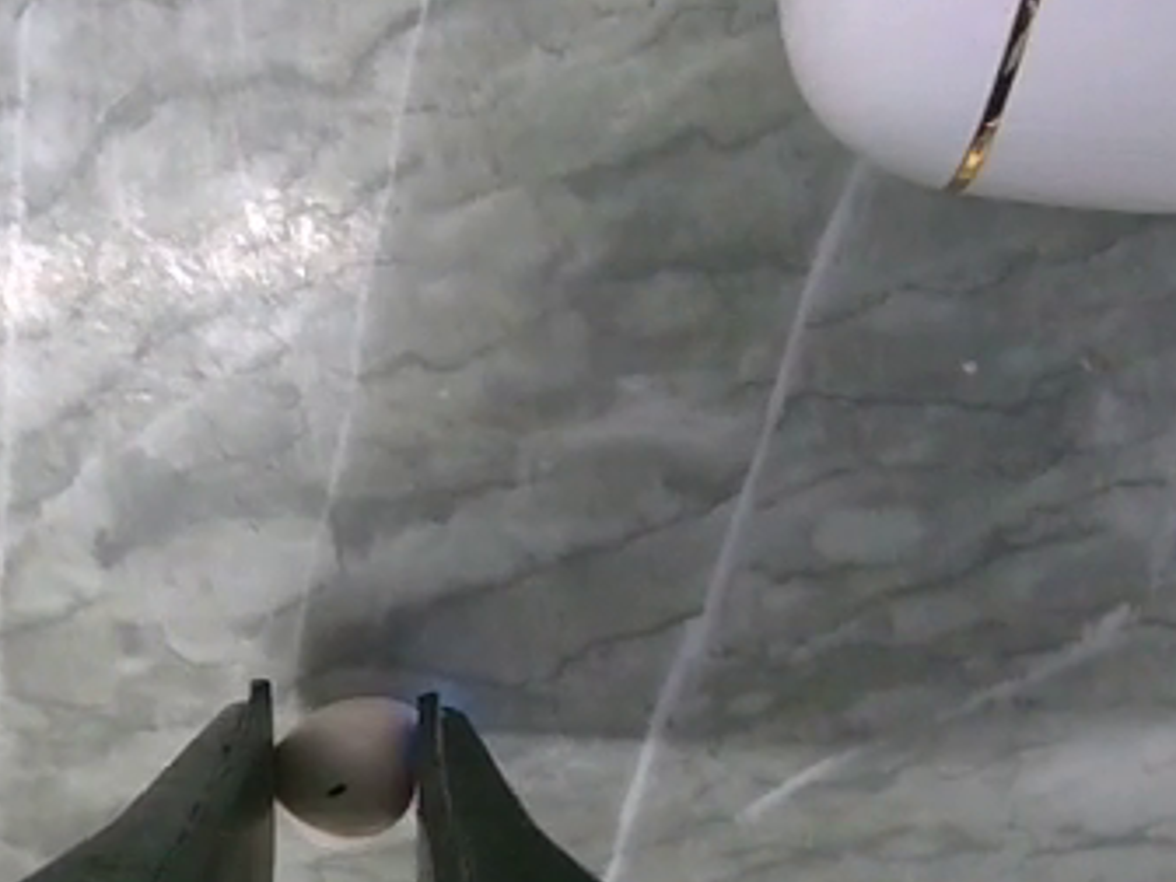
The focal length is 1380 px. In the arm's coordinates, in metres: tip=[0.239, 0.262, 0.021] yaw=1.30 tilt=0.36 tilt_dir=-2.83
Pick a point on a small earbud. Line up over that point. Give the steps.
Small earbud: pixel (351, 757)
Going straight down, the gripper lands at: (343, 733)
Gap right in the image: about 0.001 m
Gap up in the image: about -0.002 m
Image right, in the arm's axes = (cos(yaw), sin(yaw)) = (cos(1.30), sin(1.30)) = (0.267, 0.964)
Image up, in the arm's axes = (-sin(yaw), cos(yaw)) = (-0.964, 0.267)
Move = gap right * image right + gap up * image up = 0.001 * (0.267, 0.964) + (-0.002) * (-0.964, 0.267) = (0.002, 0.000) m
Target = tip + move = (0.239, 0.262) + (0.002, 0.000) = (0.241, 0.262) m
Distance to move = sqrt(0.002^2 + 0.000^2) = 0.002 m
Lined up before moving (within 0.02 m)? 0.002 < 0.02, so yes
